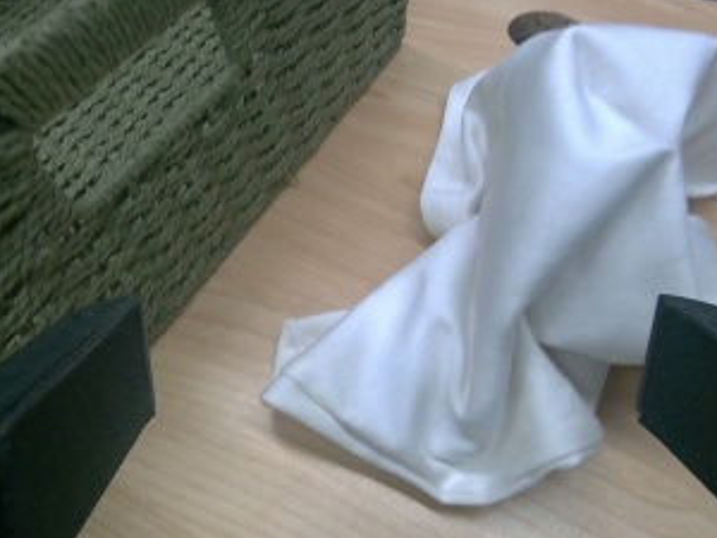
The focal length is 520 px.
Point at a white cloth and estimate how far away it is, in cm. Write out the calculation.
Pixel: (445, 378)
Edge pixels: (396, 474), (705, 37)
Span in pixels = √((705 − 396)² + (474 − 37)²) = 535 px
Actual span ≈ 18.9 cm
Depth = focal length × actual span / span in pixels = 520 × 18.9 / 535 = 18.4 cm
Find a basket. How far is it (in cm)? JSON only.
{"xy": [20, 127], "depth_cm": 12.9}
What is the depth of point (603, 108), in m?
0.166
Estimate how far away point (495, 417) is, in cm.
16.4
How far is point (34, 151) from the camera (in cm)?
13.5
